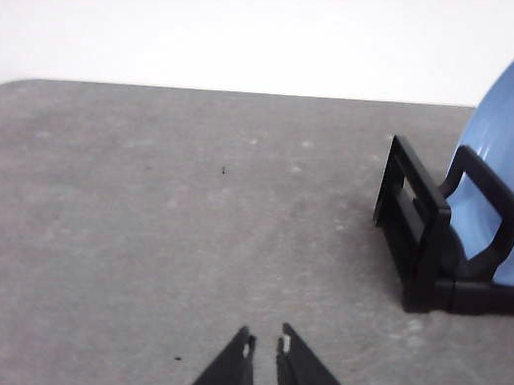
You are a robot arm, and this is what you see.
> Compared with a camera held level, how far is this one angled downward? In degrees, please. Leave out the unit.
28
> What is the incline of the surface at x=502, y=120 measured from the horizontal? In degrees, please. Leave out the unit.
67
